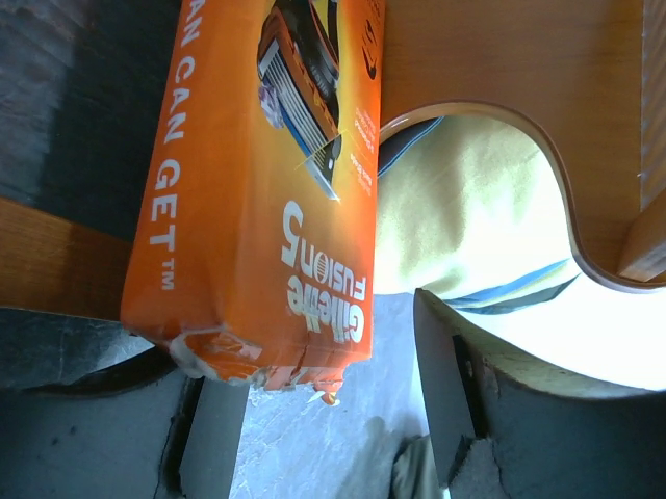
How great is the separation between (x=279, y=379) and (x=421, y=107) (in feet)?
0.449

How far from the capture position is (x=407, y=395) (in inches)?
29.32

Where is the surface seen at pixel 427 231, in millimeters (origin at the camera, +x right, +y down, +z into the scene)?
(46, -10, 212)

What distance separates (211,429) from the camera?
9.7 centimetres

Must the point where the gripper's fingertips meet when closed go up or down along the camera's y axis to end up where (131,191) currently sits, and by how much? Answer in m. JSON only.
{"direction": "up", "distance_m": 0.037}

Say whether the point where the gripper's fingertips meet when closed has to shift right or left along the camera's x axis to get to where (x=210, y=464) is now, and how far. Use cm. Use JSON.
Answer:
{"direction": "left", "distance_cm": 2.9}

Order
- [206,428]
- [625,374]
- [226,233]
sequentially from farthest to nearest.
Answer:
[625,374] → [206,428] → [226,233]

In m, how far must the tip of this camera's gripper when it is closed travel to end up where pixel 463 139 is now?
0.105

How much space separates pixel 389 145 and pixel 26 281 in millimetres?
149

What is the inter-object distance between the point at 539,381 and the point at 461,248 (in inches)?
6.10

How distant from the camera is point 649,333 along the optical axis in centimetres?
65.7

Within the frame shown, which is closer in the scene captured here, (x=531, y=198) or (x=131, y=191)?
(x=131, y=191)

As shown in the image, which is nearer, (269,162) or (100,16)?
(269,162)

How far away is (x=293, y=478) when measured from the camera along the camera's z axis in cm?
26.9

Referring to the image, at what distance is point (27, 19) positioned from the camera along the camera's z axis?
9.3 cm

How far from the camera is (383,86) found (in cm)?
18.6

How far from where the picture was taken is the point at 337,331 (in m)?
0.115

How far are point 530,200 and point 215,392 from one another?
181mm

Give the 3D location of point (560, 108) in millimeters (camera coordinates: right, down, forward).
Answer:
(87, -56, 159)

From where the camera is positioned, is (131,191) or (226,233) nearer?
(226,233)

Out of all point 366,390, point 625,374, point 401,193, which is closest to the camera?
point 401,193

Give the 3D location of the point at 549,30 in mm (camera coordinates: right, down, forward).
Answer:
(89, -93, 169)

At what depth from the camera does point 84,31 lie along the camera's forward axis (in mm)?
106

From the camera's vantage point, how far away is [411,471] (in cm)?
66.0

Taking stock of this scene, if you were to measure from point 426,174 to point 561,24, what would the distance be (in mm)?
82

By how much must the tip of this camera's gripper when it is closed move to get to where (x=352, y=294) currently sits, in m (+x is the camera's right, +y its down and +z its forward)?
(0.006, -0.005, -0.021)

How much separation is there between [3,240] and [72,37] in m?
0.058
